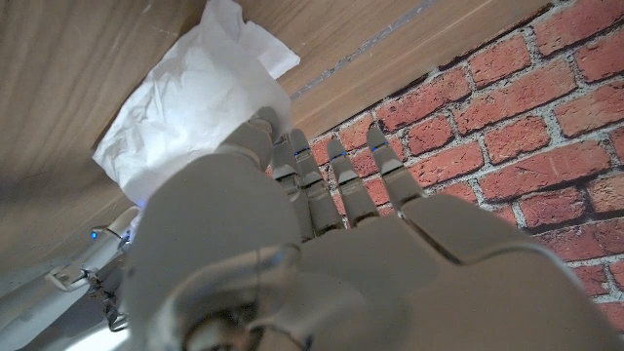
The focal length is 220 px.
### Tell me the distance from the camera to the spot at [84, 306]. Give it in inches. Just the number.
7.5

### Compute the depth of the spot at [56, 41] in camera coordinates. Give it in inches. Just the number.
4.4

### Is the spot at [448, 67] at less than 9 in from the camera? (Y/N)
N

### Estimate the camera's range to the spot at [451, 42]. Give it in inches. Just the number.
13.8

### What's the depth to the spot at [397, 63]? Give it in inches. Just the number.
13.2

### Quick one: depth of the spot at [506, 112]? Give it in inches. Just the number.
16.3

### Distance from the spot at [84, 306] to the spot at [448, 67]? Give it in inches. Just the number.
24.6

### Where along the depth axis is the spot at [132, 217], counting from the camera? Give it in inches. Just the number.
8.1

